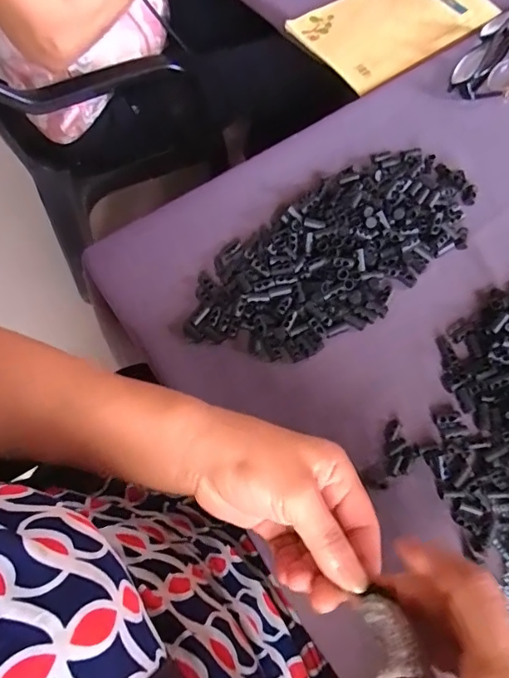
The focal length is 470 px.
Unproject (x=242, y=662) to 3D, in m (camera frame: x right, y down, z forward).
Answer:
(-0.006, 0.173, 0.255)

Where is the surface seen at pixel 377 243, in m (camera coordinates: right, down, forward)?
(0.102, -0.079, 0.394)

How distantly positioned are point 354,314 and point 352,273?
33 millimetres

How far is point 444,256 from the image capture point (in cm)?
40.7

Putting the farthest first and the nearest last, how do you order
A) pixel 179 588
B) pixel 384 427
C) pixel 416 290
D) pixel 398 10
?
pixel 398 10, pixel 416 290, pixel 384 427, pixel 179 588

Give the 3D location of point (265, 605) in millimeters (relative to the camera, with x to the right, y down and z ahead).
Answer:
(7, 177, 317)

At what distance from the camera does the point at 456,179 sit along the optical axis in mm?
432

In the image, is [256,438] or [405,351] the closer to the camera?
[256,438]

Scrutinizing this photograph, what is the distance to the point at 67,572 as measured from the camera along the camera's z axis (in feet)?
0.625

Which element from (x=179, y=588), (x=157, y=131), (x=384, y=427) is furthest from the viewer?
(x=157, y=131)

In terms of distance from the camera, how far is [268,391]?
0.354 metres

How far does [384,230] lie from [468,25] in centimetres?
34.3

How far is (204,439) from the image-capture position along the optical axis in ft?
0.858

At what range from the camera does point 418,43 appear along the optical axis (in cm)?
53.5

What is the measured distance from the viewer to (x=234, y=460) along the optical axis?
25.5 centimetres

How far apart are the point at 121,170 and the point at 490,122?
54.7 cm

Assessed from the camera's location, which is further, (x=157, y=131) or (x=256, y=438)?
(x=157, y=131)

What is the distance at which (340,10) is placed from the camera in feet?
1.861

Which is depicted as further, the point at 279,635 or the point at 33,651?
the point at 279,635

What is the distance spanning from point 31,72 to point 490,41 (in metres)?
0.560

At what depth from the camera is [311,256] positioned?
39.0cm

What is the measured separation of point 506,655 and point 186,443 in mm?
167

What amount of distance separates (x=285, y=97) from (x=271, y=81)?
0.105 feet
